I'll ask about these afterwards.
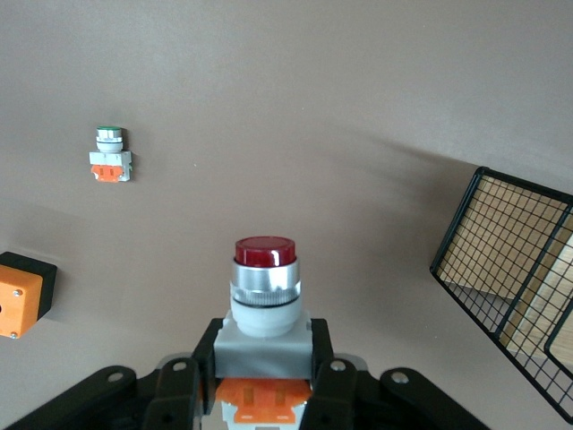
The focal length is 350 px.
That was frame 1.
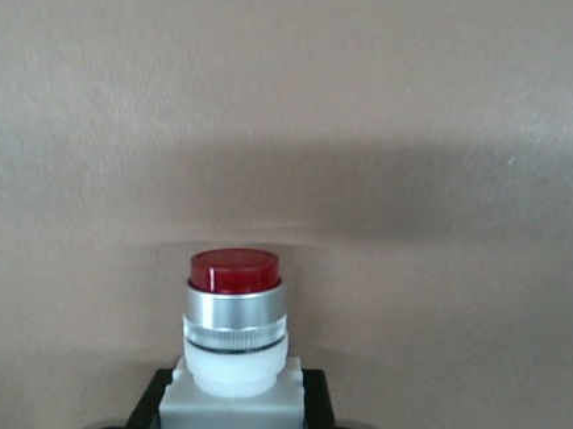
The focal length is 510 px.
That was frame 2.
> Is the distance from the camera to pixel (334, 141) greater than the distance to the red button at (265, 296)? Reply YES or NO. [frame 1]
YES
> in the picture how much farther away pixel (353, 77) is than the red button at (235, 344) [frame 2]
3.0 cm
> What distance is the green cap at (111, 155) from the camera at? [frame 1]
40.2 cm
